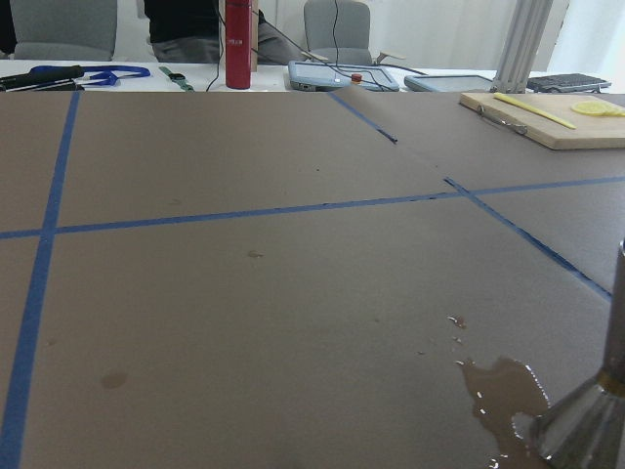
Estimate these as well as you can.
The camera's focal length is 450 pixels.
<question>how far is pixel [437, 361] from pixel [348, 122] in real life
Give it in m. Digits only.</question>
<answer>0.465</answer>
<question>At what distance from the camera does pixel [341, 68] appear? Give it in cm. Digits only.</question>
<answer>133.5</answer>
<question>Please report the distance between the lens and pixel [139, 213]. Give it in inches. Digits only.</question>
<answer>15.6</answer>
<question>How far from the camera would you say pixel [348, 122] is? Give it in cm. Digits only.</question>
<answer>67.5</answer>
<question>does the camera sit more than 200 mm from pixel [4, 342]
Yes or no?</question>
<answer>Yes.</answer>
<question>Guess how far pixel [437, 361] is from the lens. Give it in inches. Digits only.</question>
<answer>11.1</answer>
